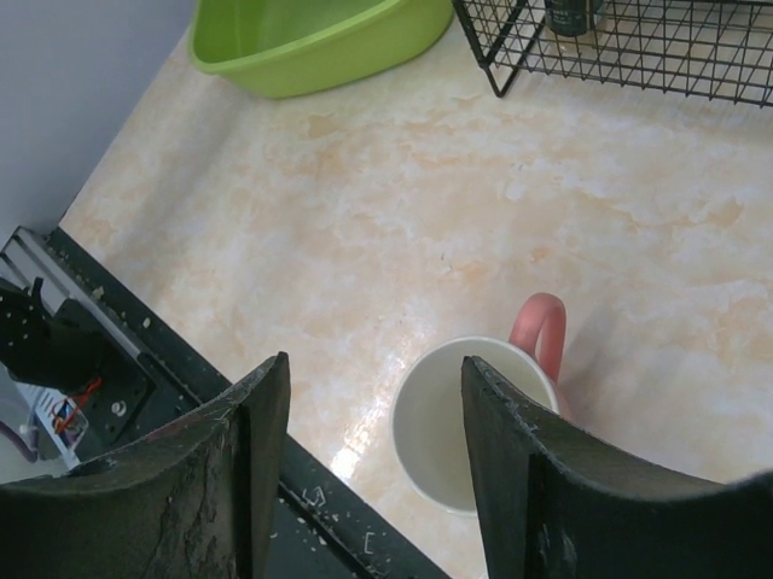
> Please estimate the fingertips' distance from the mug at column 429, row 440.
5.2 inches
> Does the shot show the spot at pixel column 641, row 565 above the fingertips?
no
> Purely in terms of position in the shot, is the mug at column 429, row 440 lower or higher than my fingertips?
lower
